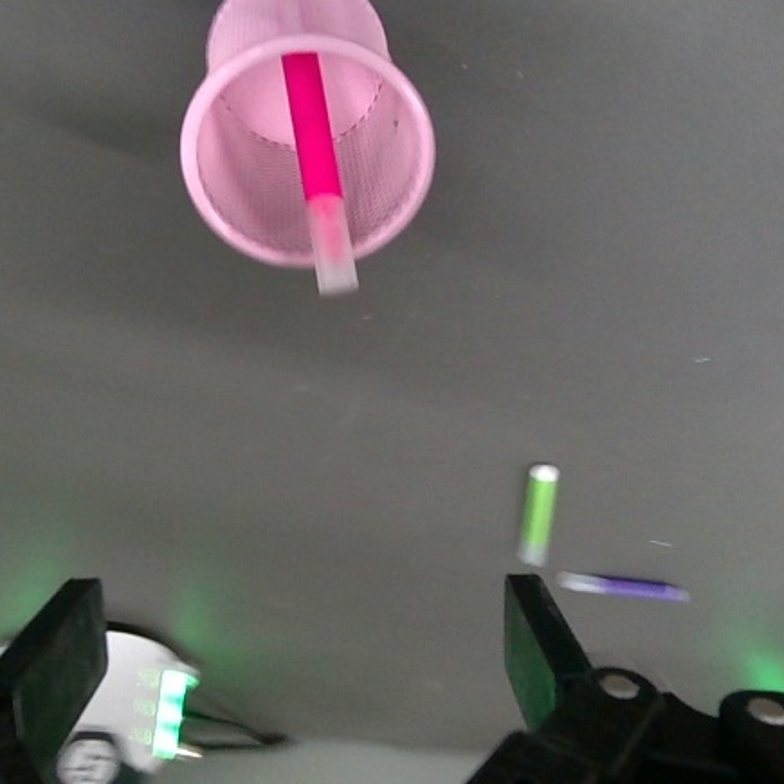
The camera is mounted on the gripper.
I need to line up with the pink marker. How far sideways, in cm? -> right 0.4 cm
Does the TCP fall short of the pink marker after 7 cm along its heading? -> yes
